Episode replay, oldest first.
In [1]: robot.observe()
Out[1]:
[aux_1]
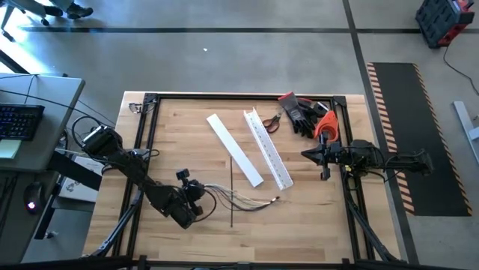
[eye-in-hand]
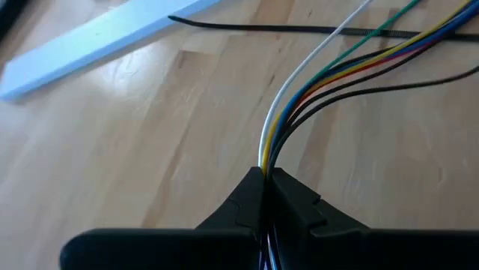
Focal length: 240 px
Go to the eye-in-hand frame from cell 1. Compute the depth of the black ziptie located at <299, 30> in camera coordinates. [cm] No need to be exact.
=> 18 centimeters
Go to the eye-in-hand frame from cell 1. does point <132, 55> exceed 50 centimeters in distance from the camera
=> No
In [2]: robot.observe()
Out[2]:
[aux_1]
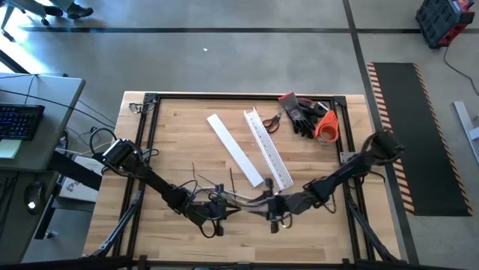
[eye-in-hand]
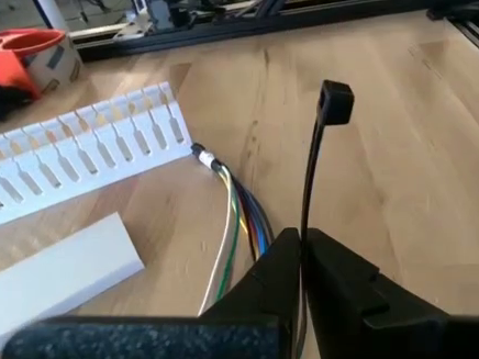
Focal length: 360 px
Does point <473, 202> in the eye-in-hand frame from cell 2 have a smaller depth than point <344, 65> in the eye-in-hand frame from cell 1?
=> No
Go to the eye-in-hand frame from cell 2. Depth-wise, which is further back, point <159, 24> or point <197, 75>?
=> Point <159, 24>
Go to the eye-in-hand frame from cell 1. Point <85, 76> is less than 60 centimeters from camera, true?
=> Yes
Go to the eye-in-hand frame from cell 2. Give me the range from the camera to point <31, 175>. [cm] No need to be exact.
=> 27 centimeters
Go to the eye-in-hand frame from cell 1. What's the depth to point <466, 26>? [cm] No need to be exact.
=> 14 centimeters
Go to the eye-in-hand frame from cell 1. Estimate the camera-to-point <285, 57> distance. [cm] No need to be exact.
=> 17 centimeters
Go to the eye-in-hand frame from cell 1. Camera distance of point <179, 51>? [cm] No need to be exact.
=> 21 centimeters
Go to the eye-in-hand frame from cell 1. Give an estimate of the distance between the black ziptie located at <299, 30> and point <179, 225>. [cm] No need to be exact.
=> 16 centimeters
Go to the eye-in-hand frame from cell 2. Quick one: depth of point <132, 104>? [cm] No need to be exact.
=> 30 centimeters
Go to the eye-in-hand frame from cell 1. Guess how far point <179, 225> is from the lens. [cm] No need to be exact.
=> 16 centimeters
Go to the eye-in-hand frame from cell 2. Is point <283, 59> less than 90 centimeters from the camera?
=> Yes
